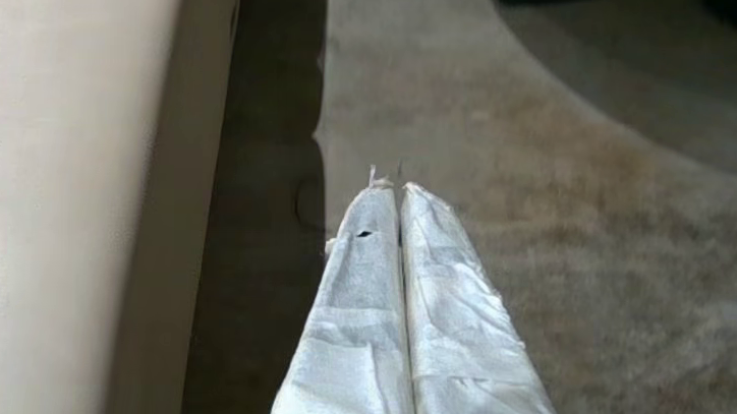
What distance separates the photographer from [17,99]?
1.328ft

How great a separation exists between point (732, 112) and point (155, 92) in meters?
0.937

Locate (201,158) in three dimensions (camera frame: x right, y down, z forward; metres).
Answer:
(-0.159, -0.045, 0.617)

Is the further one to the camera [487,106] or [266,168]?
[487,106]

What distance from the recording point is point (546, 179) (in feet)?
3.126

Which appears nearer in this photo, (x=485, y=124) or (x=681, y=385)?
(x=681, y=385)

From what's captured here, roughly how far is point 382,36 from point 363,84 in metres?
0.119

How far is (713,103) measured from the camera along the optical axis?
1.061 meters

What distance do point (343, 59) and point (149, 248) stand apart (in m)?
0.721

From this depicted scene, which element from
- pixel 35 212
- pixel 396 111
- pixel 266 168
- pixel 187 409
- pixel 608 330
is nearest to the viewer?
pixel 35 212

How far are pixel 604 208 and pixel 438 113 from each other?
0.278 m

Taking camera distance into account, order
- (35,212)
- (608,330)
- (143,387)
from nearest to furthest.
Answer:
(35,212) < (143,387) < (608,330)

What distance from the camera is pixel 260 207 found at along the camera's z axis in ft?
2.937

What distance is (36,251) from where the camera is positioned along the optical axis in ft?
1.134

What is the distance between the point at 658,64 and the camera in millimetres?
1107

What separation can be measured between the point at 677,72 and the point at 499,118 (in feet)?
1.062

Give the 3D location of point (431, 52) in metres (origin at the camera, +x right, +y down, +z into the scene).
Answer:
(0.100, -0.251, 1.096)

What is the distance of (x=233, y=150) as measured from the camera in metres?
0.951

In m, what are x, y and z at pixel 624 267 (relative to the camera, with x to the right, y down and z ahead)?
(0.334, 0.080, 0.876)

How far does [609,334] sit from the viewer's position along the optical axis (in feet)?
2.681

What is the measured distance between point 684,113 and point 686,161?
9.9cm

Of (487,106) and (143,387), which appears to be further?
(487,106)

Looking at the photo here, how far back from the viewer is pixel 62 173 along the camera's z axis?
378 mm
